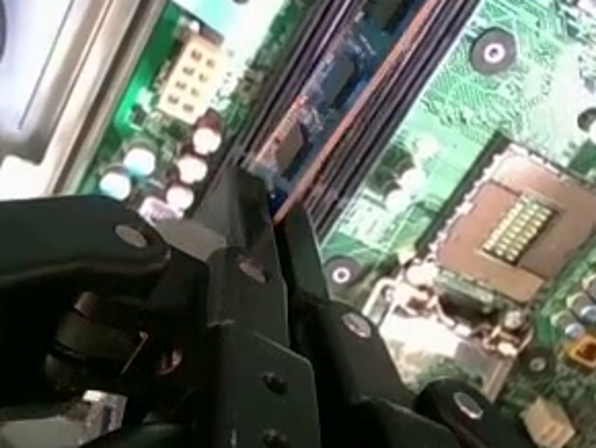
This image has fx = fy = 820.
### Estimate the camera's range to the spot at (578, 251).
Approx. 24.6 cm.

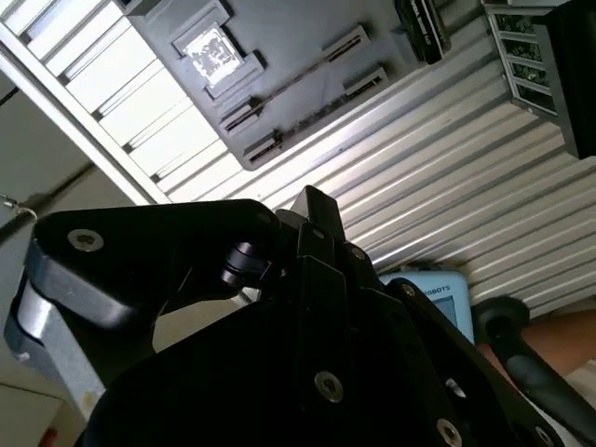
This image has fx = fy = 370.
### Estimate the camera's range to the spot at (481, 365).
Approx. 9.1 cm.

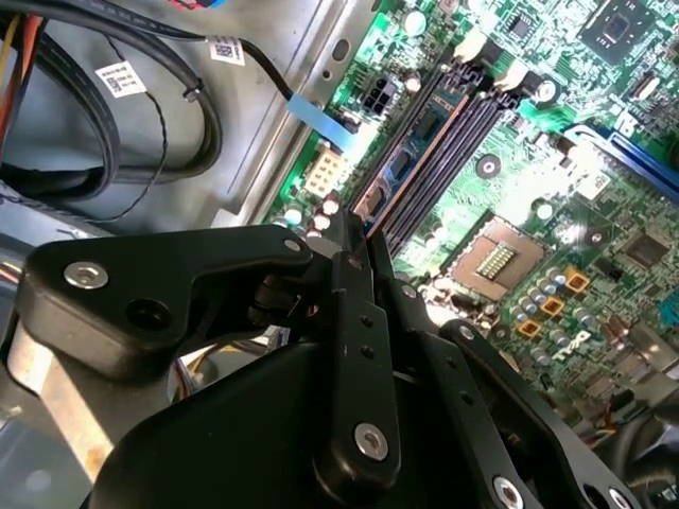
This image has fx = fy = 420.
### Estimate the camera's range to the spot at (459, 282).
Approx. 22.9 cm.

